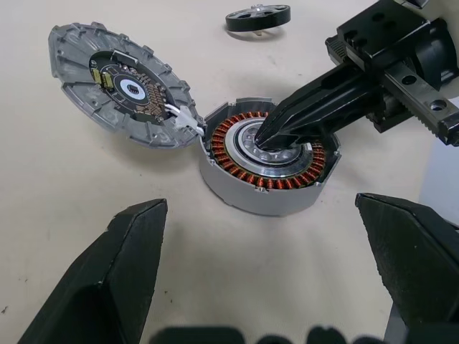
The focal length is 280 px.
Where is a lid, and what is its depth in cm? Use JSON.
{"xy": [113, 78], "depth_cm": 14.3}
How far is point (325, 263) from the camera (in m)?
0.148
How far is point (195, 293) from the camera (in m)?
0.128
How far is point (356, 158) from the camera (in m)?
0.206
